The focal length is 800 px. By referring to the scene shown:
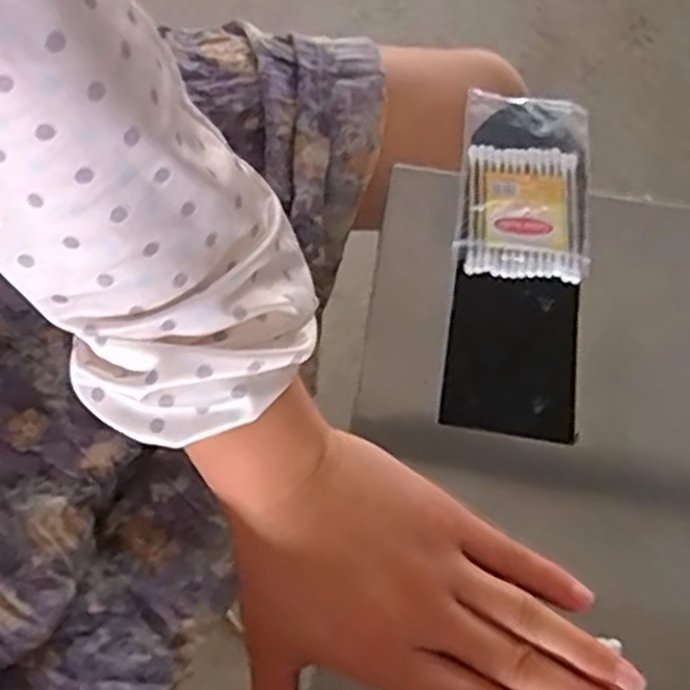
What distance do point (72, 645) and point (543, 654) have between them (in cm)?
20.8

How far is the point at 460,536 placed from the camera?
1.112ft

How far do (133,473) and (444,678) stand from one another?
0.181m

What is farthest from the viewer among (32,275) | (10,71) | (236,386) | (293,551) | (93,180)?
(293,551)

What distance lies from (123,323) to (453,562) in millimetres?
169

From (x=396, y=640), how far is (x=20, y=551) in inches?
6.76

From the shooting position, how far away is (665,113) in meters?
1.046

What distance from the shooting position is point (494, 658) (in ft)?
1.070

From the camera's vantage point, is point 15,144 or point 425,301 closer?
point 15,144

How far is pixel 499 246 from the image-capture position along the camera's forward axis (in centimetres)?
39.9

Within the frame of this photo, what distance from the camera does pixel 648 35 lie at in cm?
109.0

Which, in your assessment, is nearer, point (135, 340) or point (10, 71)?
point (10, 71)

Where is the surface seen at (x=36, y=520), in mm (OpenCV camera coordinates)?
(-140, 78, 366)

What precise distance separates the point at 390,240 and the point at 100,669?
244 millimetres

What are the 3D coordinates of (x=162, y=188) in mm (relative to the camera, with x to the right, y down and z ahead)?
(-53, -46, 225)

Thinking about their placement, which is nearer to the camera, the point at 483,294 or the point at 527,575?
the point at 527,575

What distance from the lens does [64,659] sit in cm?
37.5

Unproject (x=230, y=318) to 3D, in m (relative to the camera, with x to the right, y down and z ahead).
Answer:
(-0.037, -0.009, 0.255)

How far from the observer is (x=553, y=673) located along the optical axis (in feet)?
1.079

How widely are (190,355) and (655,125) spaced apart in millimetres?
957

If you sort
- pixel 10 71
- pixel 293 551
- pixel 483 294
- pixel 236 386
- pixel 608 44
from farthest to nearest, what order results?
1. pixel 608 44
2. pixel 483 294
3. pixel 293 551
4. pixel 236 386
5. pixel 10 71

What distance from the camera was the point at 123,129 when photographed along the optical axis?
0.676 ft

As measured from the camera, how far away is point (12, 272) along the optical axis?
0.231m
